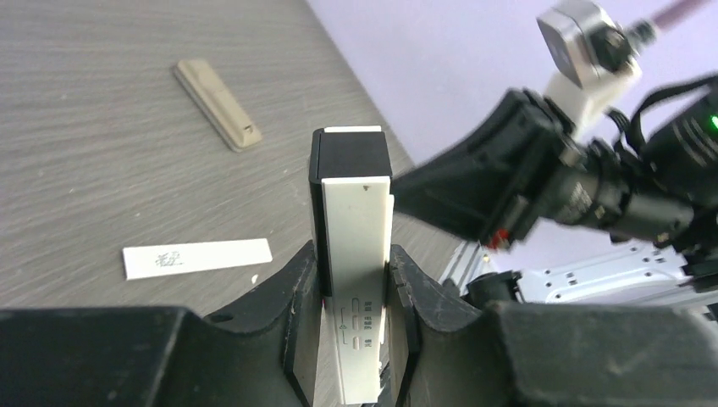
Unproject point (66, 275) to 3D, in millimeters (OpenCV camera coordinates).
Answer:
(-229, 56, 283)

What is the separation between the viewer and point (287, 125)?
22.11 inches

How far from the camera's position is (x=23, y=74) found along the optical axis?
1.078 ft

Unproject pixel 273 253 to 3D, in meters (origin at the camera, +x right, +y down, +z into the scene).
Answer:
(-0.101, 0.058, 0.434)

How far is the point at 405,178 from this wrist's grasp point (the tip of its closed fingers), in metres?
0.124

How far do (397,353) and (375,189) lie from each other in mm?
44

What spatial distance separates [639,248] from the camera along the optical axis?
470 mm

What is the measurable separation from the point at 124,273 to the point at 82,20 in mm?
290

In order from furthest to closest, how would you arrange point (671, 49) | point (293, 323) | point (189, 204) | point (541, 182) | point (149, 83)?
point (671, 49) > point (149, 83) > point (189, 204) > point (541, 182) > point (293, 323)

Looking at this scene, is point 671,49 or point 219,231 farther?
point 671,49

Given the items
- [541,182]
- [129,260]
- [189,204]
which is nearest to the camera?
[541,182]

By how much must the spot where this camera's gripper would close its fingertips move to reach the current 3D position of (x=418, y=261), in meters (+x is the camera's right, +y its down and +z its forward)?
(0.109, 0.083, 0.499)

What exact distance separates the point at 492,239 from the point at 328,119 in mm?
457

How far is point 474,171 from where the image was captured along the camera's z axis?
238 mm

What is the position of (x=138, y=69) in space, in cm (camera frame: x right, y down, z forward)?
(-25.4, -15.5, 41.7)

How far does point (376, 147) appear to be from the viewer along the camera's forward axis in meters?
0.108

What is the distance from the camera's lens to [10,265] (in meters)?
0.262

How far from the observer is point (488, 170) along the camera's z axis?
236 mm

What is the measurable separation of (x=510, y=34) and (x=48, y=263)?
75.0 centimetres

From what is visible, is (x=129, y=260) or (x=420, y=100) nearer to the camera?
(x=129, y=260)

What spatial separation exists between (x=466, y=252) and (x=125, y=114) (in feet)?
2.154

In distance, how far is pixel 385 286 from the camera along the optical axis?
0.124m

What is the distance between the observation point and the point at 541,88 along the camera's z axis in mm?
685

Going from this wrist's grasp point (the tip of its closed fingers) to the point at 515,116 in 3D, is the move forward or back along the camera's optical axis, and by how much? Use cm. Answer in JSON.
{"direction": "forward", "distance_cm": 8.8}

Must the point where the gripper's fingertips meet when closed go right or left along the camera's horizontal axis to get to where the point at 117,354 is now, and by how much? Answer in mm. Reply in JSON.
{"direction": "left", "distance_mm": 18}

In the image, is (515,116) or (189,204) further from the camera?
(189,204)

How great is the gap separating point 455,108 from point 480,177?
1.851 ft
